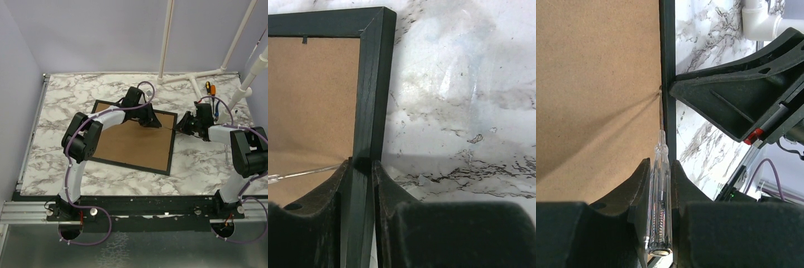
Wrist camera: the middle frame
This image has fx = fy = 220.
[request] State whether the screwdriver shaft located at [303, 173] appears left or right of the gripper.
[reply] I'd say left.
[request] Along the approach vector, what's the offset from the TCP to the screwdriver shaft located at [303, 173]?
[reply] 0.021 m or so.
